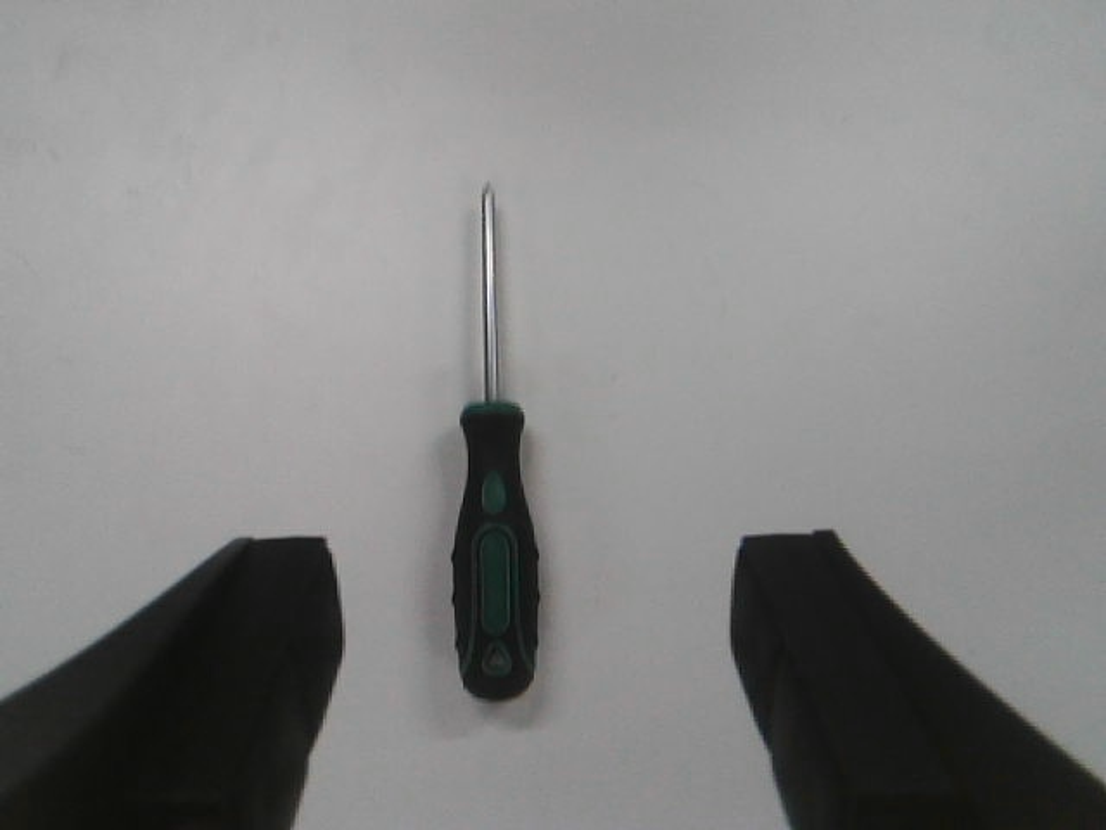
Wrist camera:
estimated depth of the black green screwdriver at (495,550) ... 0.304 meters
